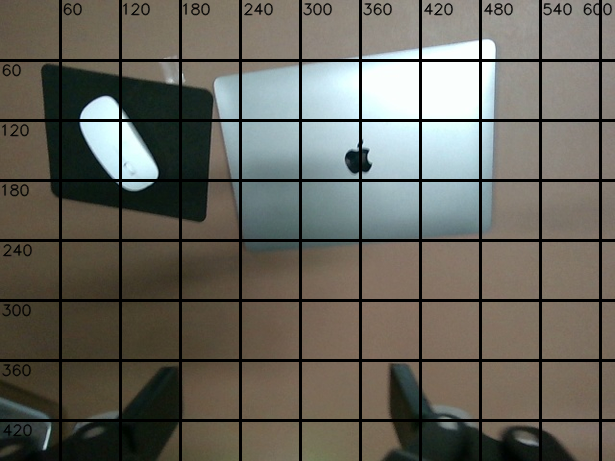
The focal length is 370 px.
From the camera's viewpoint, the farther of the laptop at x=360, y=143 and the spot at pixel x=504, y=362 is the spot at pixel x=504, y=362.
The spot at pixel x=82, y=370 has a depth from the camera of 57.1 cm.
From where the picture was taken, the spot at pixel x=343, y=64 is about 40.1 cm away.
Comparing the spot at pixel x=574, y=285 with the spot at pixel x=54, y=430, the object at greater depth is the spot at pixel x=54, y=430.
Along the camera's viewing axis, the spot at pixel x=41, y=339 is 55.8 cm out.
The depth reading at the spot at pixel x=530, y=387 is 51.9 cm.
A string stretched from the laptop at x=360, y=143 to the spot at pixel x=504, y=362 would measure 36.1 cm.
